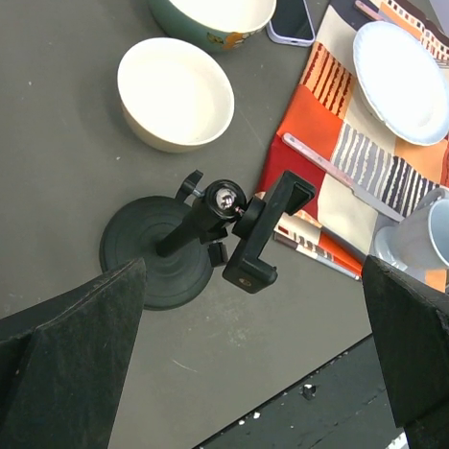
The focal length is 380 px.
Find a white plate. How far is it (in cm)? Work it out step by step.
Pixel: (404, 86)
Opposite edges: (366, 24), (437, 141)
Span in the image = √((437 − 366)² + (141 − 24)²) = 137 px
Real span ≈ 20.7 cm
Depth = focal length × real span / span in the image = 380 × 20.7 / 137 = 57.4 cm
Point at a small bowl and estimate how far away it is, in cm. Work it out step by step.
Pixel: (176, 93)
Opposite edges: (157, 38), (194, 149)
Span in the image = √((194 − 157)² + (149 − 38)²) = 117 px
Real span ≈ 11.7 cm
Depth = focal length × real span / span in the image = 380 × 11.7 / 117 = 38.0 cm
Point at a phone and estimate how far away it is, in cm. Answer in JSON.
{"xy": [289, 27], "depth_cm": 52.6}
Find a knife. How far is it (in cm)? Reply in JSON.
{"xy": [291, 141], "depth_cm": 47.3}
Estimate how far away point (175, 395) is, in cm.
34.5
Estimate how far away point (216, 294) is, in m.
0.388
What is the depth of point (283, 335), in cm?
41.1
